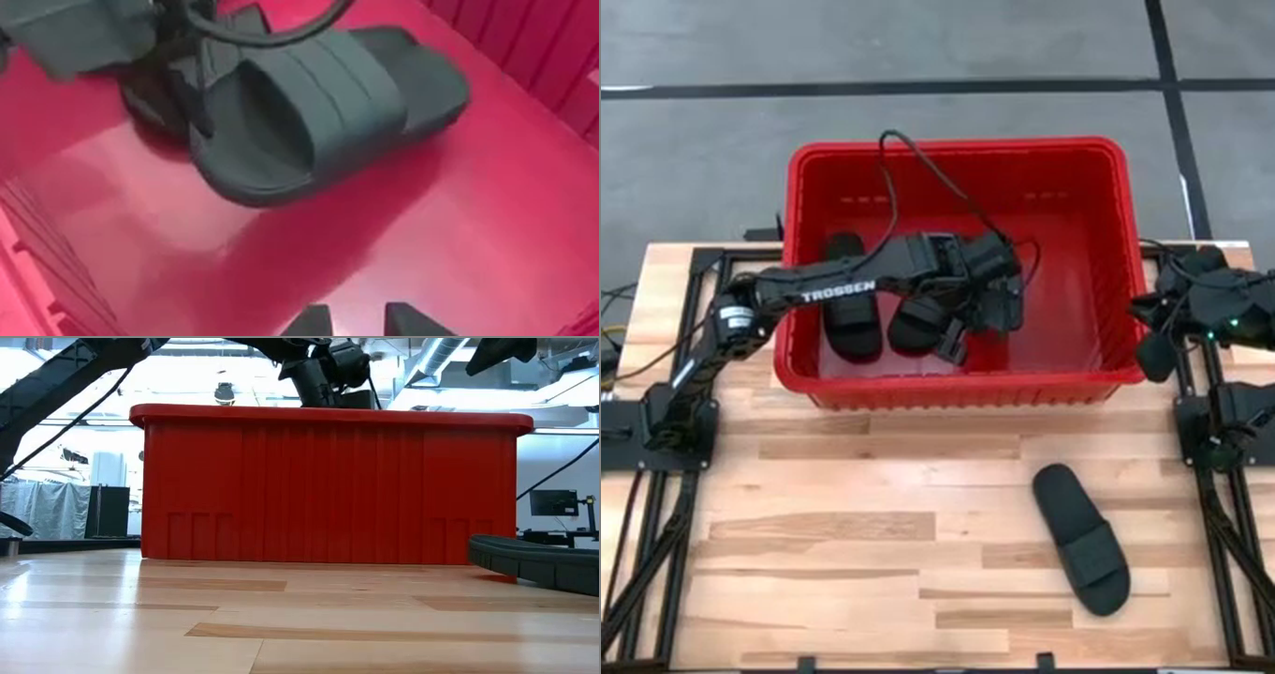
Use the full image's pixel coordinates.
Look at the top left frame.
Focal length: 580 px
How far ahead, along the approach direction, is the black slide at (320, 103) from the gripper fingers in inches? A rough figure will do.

Roughly 9 inches.

